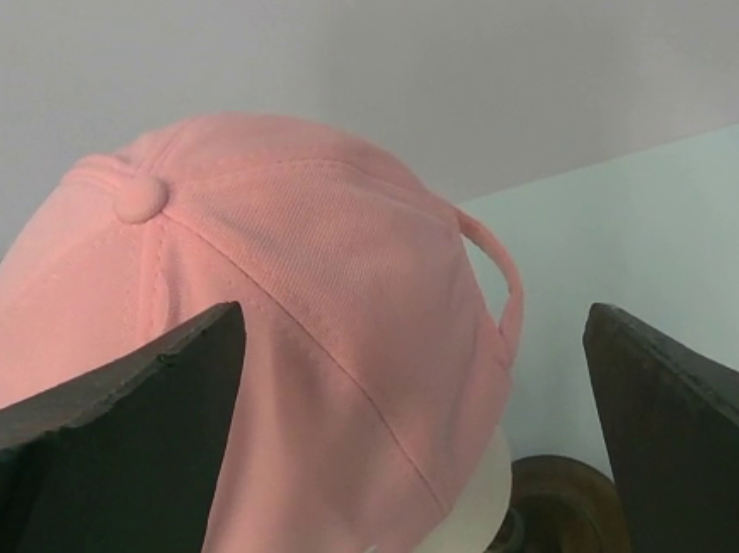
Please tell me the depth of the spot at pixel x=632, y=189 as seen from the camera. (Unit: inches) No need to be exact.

Around 26 inches

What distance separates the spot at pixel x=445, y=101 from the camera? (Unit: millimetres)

Around 643 millimetres

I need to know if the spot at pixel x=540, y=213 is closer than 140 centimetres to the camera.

Yes

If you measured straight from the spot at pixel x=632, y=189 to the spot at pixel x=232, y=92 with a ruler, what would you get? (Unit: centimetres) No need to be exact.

Around 41 centimetres

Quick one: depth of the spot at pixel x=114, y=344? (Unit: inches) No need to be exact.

Around 7 inches

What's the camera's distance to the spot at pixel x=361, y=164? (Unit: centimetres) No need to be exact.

Around 22 centimetres

